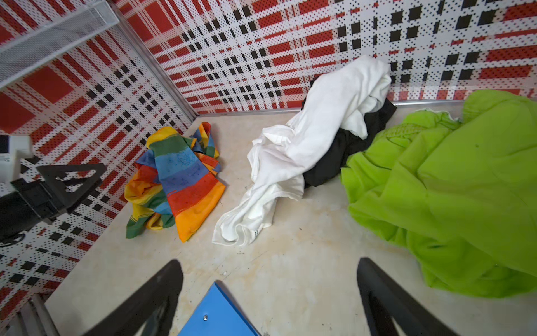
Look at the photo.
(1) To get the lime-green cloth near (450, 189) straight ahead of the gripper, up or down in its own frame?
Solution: down
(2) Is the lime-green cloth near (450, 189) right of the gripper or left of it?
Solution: right
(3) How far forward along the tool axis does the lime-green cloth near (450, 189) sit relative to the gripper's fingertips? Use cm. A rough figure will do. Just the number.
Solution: 11
